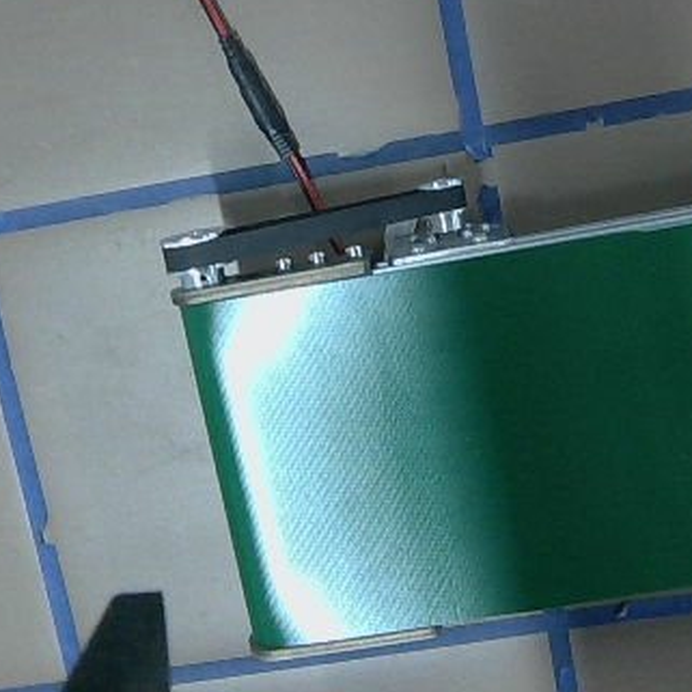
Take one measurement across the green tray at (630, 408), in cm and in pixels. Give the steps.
Actual size: about 15.1 cm
Edge pixels: (623, 224), (685, 588)
Apparent size = sqrt((685 - 623)^2 + (588 - 224)^2) = 369 px
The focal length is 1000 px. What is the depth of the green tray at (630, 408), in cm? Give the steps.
Distance from the camera = focal length * actual size / apparent size = 1000 * 15.1 / 369 = 40.9 cm
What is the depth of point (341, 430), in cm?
40.2
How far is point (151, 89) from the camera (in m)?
0.45
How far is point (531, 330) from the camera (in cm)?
39.1
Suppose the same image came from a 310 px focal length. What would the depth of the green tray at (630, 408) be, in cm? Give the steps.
Distance from the camera = focal length * actual size / apparent size = 310 * 15.1 / 369 = 12.7 cm
